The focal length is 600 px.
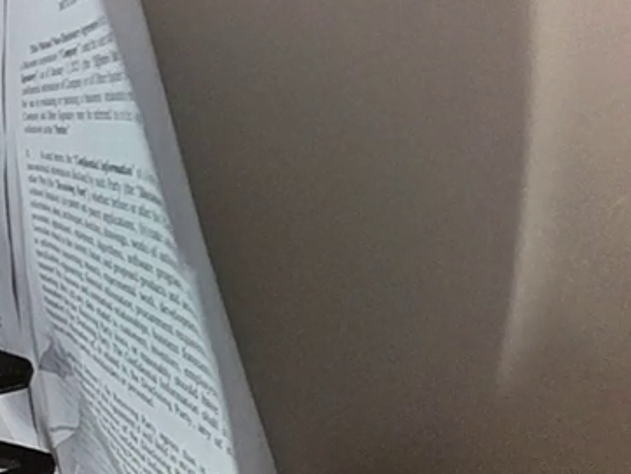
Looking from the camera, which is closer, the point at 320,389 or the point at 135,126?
the point at 320,389

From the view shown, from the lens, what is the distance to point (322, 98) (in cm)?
9.2

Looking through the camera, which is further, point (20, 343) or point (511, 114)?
point (20, 343)

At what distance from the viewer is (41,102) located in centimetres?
18.1

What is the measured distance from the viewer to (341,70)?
0.288 ft

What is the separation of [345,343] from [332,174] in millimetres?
27

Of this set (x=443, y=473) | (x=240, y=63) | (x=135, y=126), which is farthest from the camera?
(x=135, y=126)

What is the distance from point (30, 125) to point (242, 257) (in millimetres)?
121

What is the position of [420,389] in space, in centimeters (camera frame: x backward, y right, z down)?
(-8.5, 1.5, 2.2)

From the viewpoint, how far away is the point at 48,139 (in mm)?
178

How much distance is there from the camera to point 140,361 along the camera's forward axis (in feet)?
0.490

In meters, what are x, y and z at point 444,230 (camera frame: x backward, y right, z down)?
(-0.078, 0.017, -0.001)

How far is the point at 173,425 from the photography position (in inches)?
5.56

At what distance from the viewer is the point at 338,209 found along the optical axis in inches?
3.66

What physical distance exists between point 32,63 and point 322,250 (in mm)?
144

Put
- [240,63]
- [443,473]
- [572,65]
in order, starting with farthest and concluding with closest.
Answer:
[240,63] > [443,473] > [572,65]

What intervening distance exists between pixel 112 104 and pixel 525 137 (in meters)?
0.113

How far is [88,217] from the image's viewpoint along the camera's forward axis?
0.531ft

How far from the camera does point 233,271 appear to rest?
0.386ft

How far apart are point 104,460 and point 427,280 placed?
0.517ft

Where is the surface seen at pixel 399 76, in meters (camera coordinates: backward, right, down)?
(-0.080, 0.012, -0.022)

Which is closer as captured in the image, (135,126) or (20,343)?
(135,126)
